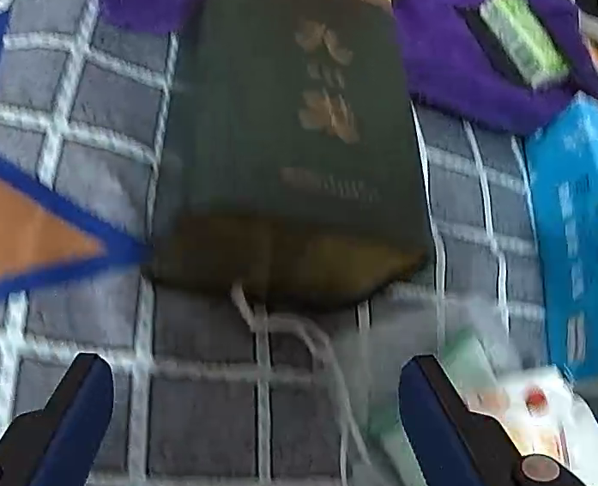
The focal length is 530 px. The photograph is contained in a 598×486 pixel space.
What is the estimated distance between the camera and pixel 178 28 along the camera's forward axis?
213 millimetres

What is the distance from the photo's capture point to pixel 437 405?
0.096 m

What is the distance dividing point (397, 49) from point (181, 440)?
15.8cm

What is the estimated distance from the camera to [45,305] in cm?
15.2

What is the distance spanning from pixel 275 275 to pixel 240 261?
15 millimetres

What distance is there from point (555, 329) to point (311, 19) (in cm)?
19.6

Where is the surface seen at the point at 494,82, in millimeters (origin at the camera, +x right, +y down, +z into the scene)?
(107, -85, 262)

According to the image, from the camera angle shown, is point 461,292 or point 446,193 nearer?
point 461,292

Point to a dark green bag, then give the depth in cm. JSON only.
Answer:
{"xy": [291, 130], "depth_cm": 14.5}

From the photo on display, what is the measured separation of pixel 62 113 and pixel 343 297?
0.402ft

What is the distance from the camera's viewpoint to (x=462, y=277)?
0.788 ft

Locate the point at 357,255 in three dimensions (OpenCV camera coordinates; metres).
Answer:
(0.017, 0.004, 0.153)

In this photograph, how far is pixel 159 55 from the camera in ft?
0.687

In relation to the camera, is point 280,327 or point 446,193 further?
point 446,193

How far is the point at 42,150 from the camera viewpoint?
0.168 meters

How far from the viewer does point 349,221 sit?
14.2 cm

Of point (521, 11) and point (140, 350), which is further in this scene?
point (521, 11)

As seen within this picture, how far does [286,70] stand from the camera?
154mm
